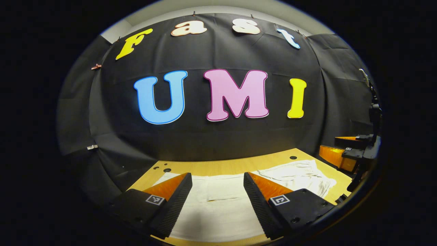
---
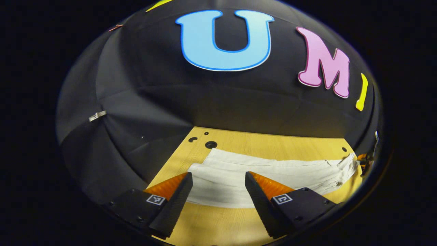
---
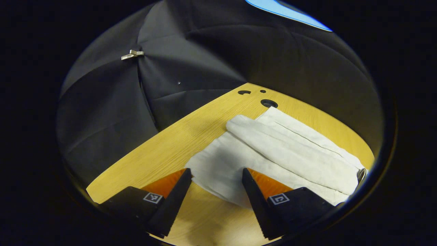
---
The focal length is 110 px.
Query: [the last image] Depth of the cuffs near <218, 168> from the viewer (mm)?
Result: 145 mm
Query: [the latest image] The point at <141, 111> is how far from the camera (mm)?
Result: 440 mm
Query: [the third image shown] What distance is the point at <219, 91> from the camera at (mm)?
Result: 501 mm
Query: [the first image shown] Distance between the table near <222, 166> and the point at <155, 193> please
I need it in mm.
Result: 599 mm
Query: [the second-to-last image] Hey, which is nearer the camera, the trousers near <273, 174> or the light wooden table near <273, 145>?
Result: the trousers
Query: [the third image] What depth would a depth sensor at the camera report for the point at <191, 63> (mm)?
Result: 401 mm
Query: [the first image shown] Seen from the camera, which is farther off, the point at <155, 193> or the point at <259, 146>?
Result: the point at <259, 146>
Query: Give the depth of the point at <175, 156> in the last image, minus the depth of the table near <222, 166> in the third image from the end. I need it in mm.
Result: -476 mm
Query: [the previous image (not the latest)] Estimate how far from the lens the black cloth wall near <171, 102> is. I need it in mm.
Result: 471 mm
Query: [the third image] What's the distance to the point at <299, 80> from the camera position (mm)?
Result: 259 mm
